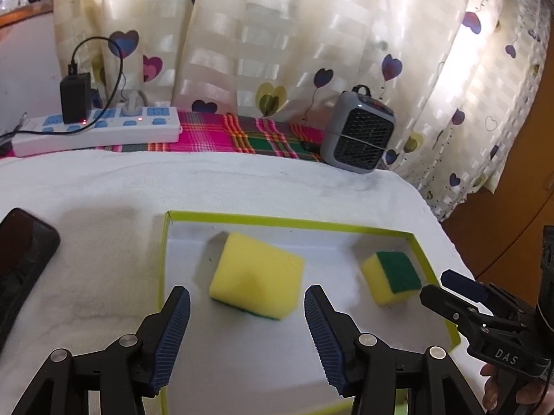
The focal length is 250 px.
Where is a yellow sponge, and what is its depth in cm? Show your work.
Position in the image: (257, 277)
Opposite edges: (218, 263), (299, 292)
Size in pixels = sqrt((299 - 218)^2 + (292 - 263)^2) = 86 px
True size: about 6.1 cm
Depth = focal length * true size / size in pixels = 250 * 6.1 / 86 = 17.7 cm
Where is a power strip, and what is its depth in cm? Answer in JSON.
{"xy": [153, 123], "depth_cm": 30.4}
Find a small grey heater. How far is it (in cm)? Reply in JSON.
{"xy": [358, 132], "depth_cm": 34.9}
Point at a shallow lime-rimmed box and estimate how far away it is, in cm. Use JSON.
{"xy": [245, 372], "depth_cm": 14.8}
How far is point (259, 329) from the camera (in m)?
0.171
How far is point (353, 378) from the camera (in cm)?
6.1
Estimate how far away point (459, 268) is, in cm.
31.1
